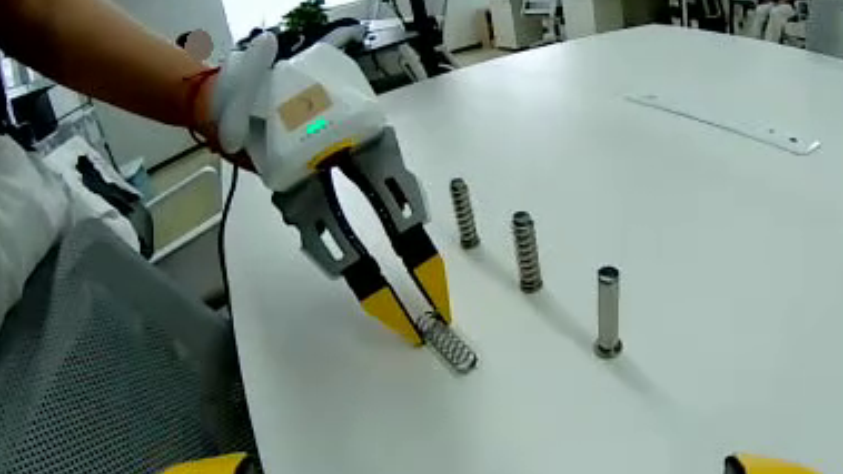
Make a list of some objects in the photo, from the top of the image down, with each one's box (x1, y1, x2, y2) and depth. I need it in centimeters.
metal ruler: [625, 93, 821, 156]; 47.0 cm
metal pin: [449, 178, 480, 249]; 35.6 cm
metal pin: [512, 211, 543, 294]; 30.1 cm
metal pin: [594, 265, 623, 358]; 26.2 cm

